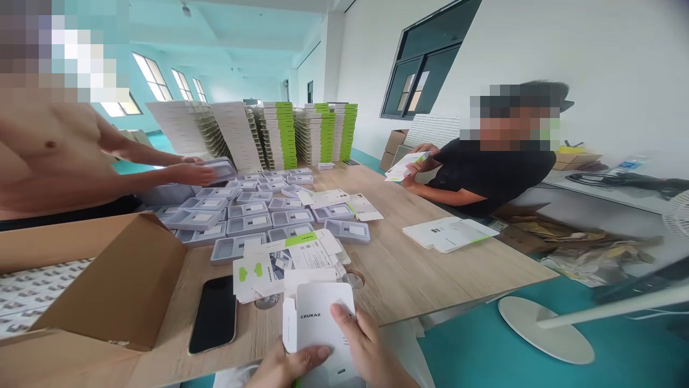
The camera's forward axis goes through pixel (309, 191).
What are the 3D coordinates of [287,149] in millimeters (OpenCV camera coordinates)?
(-131, -327, 985)

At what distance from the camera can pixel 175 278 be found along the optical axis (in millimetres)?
399

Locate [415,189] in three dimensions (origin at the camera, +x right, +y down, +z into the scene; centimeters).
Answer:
(48.2, -1.4, 76.1)

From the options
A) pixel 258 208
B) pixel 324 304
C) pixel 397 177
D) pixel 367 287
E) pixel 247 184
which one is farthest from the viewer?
pixel 247 184

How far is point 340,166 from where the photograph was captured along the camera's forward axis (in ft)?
3.749

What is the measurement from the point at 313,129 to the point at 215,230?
84.8 centimetres

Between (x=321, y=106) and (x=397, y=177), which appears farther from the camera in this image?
(x=321, y=106)

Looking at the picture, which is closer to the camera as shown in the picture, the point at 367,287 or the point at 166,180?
the point at 367,287

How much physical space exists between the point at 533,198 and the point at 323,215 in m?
2.001

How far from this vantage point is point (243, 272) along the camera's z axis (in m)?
0.366

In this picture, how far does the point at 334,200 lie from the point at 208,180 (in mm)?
444

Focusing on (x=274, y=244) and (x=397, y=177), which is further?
(x=397, y=177)

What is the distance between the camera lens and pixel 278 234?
0.511 metres

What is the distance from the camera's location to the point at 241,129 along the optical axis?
853mm

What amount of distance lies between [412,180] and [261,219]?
676 mm

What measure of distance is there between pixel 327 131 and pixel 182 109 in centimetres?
70.7

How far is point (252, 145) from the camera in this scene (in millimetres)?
927

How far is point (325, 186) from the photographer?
84.2 cm

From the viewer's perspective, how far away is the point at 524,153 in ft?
2.126

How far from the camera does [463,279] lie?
0.405 meters

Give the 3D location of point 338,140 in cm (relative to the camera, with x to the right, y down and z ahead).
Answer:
(19.1, -45.3, 112.9)

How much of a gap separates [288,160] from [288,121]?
0.937 feet

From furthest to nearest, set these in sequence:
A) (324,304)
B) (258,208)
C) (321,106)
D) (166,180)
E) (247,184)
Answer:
1. (321,106)
2. (247,184)
3. (258,208)
4. (166,180)
5. (324,304)
